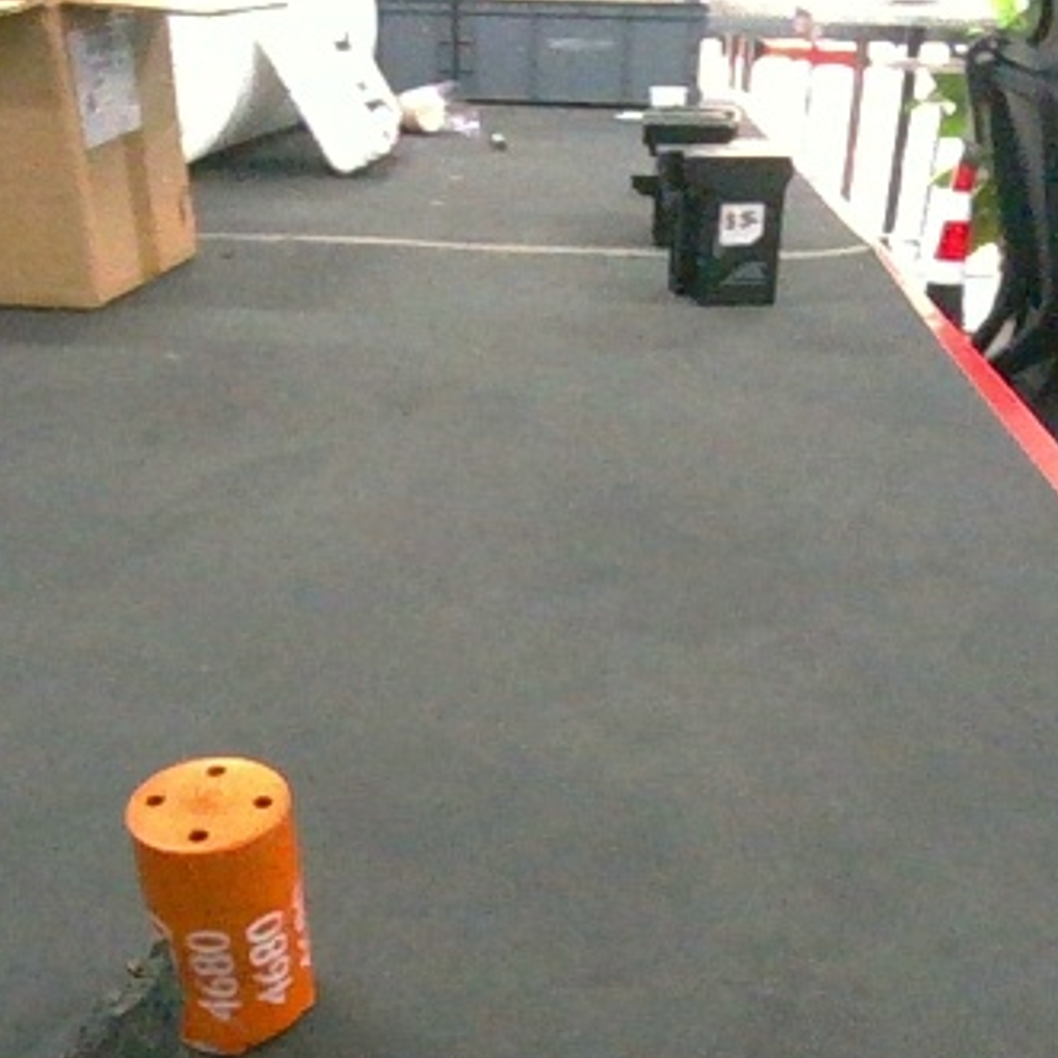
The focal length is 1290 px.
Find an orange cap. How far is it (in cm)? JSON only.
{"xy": [215, 835], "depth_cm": 34.8}
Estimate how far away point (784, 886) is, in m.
0.463
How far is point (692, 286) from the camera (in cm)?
124.3
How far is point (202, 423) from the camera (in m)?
0.901
